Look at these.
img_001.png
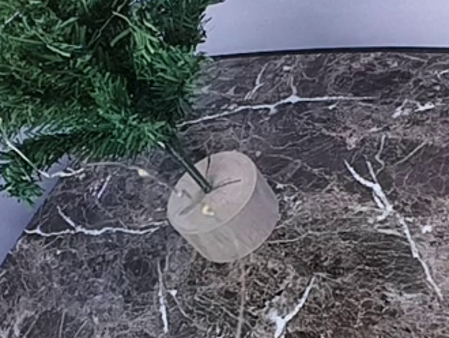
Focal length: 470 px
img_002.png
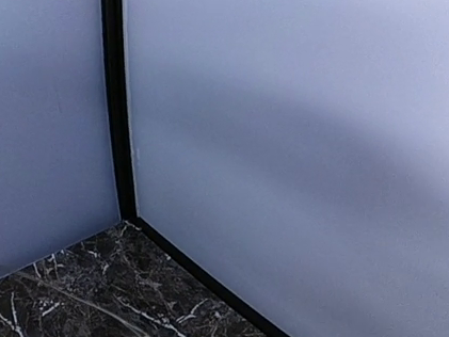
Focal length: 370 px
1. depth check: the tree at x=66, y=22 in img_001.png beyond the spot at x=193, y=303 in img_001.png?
No
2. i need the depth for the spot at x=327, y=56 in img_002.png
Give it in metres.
Roughly 0.366 m
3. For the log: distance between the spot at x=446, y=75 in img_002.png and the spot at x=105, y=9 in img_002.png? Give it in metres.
Roughly 0.560 m
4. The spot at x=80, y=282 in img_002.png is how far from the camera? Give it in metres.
Roughly 0.605 m
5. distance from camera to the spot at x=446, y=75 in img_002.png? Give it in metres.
Roughly 0.280 m
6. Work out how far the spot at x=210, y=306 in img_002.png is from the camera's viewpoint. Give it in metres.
Roughly 0.581 m
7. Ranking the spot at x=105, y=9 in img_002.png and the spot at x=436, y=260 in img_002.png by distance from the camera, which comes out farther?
The spot at x=105, y=9 in img_002.png
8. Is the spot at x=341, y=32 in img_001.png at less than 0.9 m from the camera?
Yes
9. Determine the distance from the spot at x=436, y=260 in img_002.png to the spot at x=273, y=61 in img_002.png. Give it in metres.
Roughly 0.291 m
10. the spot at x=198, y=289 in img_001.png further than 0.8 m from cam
No
